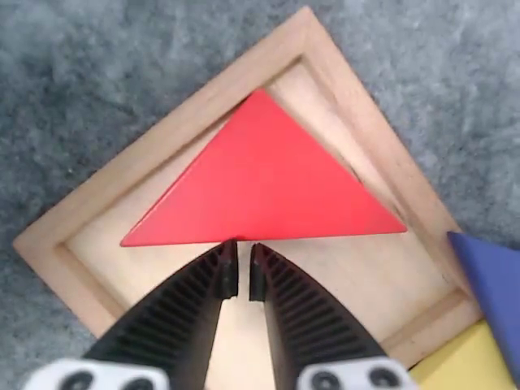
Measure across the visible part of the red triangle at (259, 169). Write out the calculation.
True size ≈ 5.0 cm
Opposite edges: (255, 91), (263, 240)
Size in pixels = sqrt((263 - 255)^2 + (240 - 91)^2) = 149 px
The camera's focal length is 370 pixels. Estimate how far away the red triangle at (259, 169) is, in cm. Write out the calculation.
Distance = focal length * true size / size in pixels = 370 * 5.0 / 149 = 12.4 cm
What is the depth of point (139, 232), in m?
0.126
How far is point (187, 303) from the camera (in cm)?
9.7
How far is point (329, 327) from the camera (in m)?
0.088
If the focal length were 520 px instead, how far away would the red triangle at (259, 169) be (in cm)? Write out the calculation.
Distance = focal length * true size / size in pixels = 520 * 5.0 / 149 = 17.4 cm
